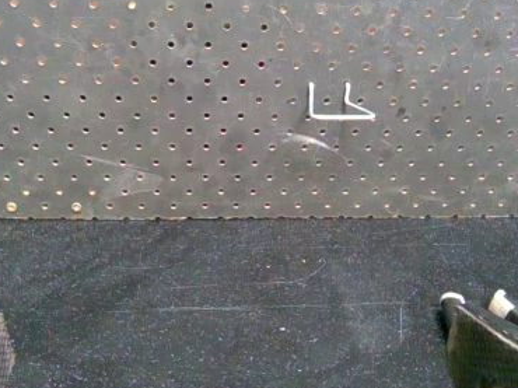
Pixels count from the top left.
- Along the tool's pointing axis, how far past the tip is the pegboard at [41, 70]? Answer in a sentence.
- The forward distance from the fingertips along the tool axis to the pegboard at [41, 70] is 243 mm.
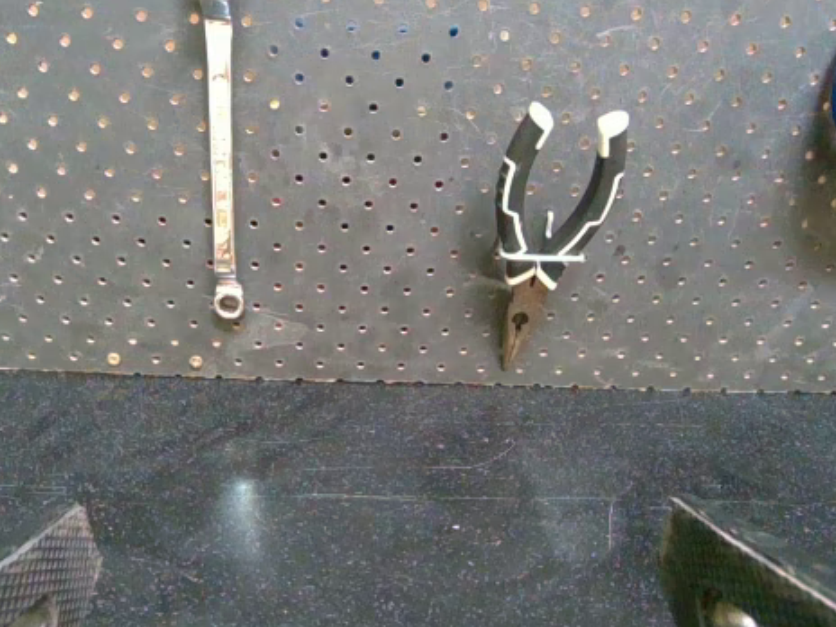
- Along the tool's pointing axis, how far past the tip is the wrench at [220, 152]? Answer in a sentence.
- The forward distance from the fingertips along the tool axis to the wrench at [220, 152] is 248 mm.
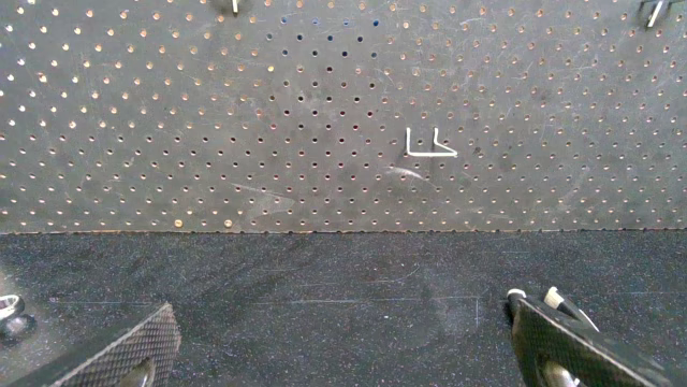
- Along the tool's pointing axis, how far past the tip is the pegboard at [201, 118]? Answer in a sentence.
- The forward distance from the fingertips along the tool axis to the pegboard at [201, 118] is 243 mm.
